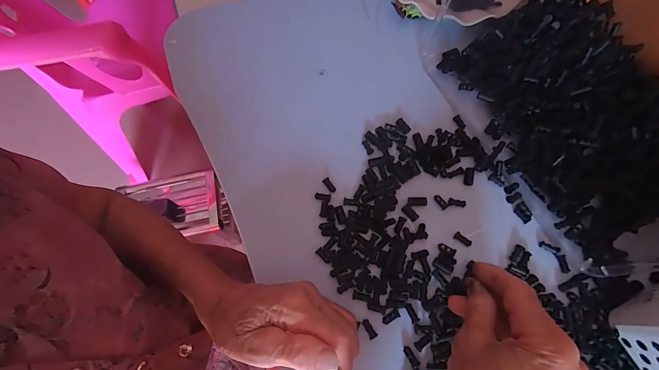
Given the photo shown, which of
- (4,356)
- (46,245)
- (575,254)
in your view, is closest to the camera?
(4,356)

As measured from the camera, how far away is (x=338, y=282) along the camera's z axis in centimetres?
27.8

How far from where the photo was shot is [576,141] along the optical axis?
29.5 cm

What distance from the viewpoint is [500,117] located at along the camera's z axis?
0.33 metres

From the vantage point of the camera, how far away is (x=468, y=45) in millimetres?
358

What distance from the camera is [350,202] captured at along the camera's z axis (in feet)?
0.99

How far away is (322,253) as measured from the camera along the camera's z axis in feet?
0.94

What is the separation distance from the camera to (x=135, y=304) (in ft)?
0.83

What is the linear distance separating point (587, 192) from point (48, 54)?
83.7 cm

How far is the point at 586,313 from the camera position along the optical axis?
26.1 cm

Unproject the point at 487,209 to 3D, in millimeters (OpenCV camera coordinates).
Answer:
(162, 25, 302)

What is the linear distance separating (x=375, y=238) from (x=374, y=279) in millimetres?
39

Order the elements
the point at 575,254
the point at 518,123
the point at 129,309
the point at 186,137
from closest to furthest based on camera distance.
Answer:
the point at 129,309 < the point at 575,254 < the point at 518,123 < the point at 186,137

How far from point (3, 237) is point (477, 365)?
29.7 cm

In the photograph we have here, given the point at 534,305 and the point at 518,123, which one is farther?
the point at 518,123

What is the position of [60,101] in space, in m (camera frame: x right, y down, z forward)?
(-0.728, -0.226, 0.798)

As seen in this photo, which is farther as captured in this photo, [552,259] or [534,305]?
[552,259]

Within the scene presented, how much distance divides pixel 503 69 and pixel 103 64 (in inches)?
30.71

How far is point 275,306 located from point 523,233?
0.805ft

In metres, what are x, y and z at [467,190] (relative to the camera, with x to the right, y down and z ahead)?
(0.144, 0.006, 0.309)

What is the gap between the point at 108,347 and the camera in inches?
8.53

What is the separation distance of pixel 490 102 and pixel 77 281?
412 mm

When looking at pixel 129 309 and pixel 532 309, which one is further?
pixel 129 309
